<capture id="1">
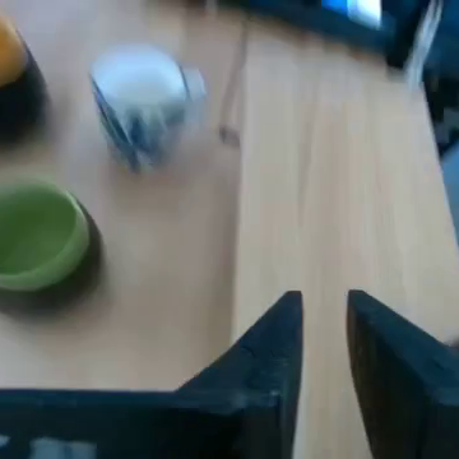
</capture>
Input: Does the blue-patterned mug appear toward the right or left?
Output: left
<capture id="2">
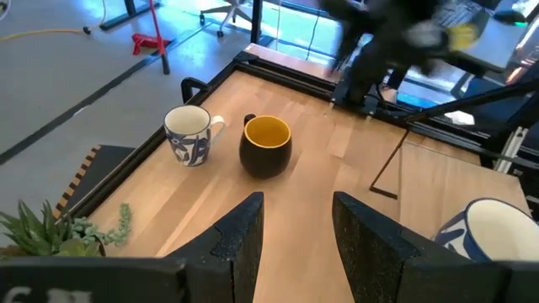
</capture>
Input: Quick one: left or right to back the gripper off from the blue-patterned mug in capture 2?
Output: left
